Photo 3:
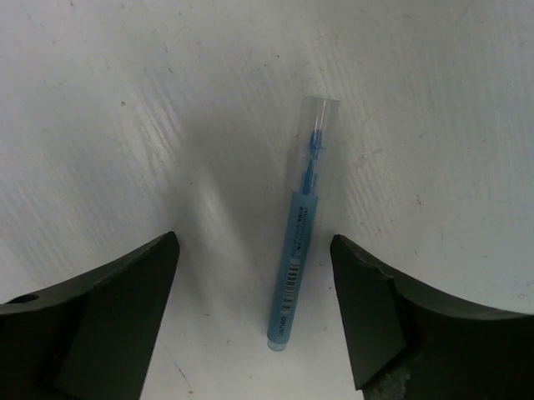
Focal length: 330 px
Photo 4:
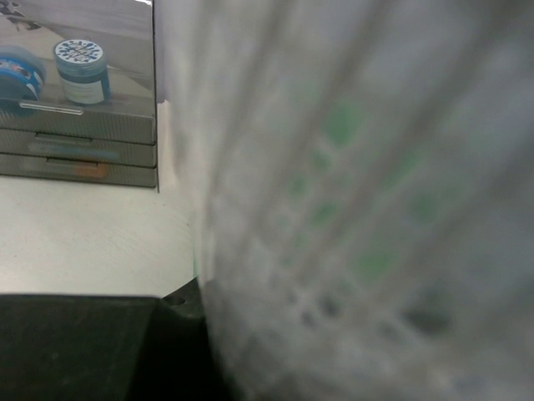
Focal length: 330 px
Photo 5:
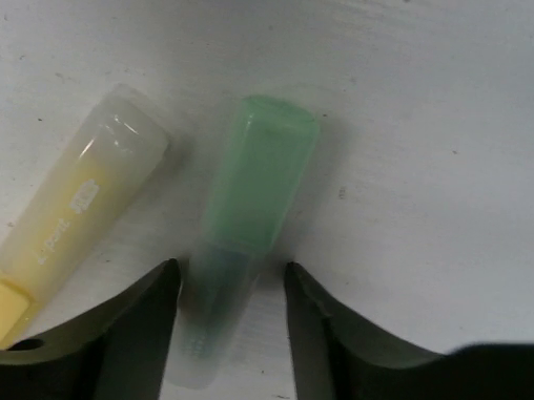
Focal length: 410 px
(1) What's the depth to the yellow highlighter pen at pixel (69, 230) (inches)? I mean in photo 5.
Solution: 5.0
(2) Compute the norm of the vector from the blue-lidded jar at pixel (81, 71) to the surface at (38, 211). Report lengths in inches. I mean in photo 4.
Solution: 8.6
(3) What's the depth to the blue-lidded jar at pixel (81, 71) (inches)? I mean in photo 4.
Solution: 17.3
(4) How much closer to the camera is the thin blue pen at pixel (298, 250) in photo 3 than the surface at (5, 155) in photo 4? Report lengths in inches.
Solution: 12.7
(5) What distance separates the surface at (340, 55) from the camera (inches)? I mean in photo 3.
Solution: 5.0
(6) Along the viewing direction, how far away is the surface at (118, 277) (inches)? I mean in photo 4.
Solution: 18.1
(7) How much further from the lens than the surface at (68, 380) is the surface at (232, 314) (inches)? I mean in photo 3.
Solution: 3.7
